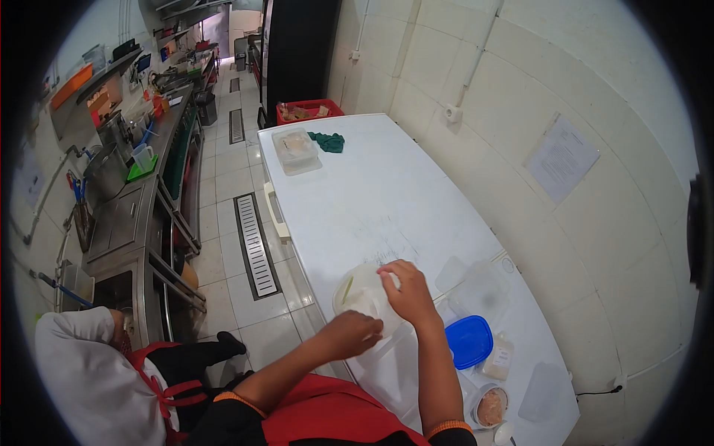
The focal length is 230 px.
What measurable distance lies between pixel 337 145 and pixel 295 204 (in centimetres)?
41.8

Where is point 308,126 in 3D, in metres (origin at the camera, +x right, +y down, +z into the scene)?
(-0.272, -0.586, 1.157)

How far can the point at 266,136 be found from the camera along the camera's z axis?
99.6 centimetres

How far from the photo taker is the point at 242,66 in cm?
484.9

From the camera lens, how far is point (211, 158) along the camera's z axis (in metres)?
2.270

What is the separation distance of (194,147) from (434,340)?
9.231ft

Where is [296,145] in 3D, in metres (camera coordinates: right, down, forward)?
(-0.269, -0.382, 0.937)

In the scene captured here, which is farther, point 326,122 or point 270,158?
point 326,122

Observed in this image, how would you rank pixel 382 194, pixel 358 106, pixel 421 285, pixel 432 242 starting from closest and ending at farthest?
pixel 421 285 < pixel 432 242 < pixel 382 194 < pixel 358 106

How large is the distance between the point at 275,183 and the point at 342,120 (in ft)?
2.075

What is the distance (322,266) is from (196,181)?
1.951 m

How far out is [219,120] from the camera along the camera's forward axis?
2.810 meters

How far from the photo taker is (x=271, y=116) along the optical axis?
83.76 inches

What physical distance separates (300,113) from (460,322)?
2.288 m

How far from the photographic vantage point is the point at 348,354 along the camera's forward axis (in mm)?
363

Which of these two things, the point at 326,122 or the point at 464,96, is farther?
the point at 326,122

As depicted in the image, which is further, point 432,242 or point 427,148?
point 427,148

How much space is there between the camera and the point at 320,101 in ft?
7.303

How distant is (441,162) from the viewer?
1.200 meters

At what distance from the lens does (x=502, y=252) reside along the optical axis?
0.876m

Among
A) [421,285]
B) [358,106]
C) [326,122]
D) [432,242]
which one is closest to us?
[421,285]

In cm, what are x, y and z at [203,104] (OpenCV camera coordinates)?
(-233.3, -193.3, 247.5)

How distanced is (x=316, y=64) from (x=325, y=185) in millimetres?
1978
